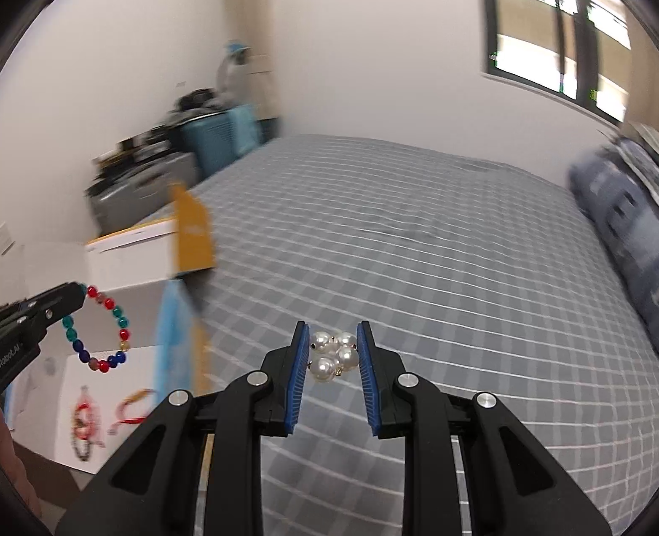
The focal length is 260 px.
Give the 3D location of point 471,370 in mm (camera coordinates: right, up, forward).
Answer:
(190, -139, 292)

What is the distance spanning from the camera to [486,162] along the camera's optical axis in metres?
0.855

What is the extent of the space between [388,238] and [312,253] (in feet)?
0.571

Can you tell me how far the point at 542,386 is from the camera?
0.246 meters

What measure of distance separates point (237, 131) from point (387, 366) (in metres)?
1.199

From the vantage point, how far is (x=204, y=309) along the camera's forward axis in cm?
39.0

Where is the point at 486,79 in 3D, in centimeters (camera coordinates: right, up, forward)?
(60.9, 74.2, 67.5)

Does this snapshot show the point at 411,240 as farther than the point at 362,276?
Yes

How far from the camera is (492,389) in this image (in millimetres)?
264

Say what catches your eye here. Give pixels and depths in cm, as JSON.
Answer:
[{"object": "open white box", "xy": [131, 253], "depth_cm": 44.3}, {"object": "checked bedsheet", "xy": [434, 266], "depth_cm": 48.2}]

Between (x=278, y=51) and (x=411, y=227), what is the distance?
1.117 m

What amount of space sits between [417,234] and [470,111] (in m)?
0.691

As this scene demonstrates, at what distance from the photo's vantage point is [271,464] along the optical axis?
0.705 feet

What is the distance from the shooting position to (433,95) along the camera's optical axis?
0.821 meters

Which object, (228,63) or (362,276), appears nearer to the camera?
(362,276)

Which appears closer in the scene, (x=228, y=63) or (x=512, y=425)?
(x=512, y=425)

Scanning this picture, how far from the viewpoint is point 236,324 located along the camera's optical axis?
1.206ft

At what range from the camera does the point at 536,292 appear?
40.6cm
